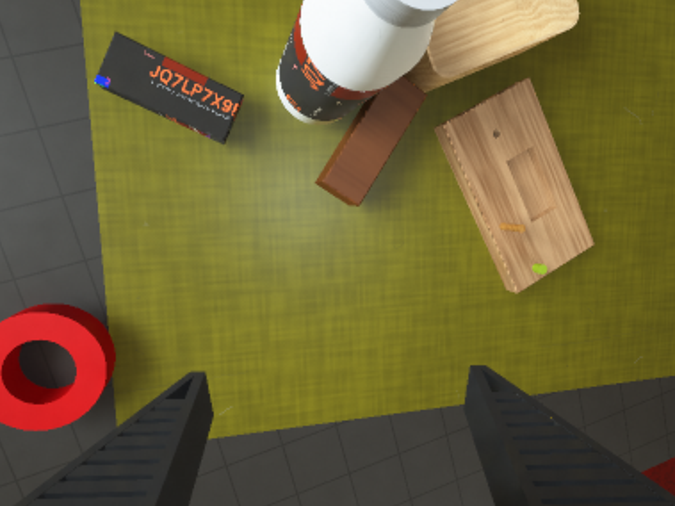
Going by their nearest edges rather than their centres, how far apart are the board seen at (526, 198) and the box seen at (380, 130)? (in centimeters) Around 1.9 centimeters.
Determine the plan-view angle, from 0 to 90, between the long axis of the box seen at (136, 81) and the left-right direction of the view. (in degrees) Around 24°.
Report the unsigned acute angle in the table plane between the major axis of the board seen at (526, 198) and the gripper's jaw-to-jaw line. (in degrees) Around 63°.
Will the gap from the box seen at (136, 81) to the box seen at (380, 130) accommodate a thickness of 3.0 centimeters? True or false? True.
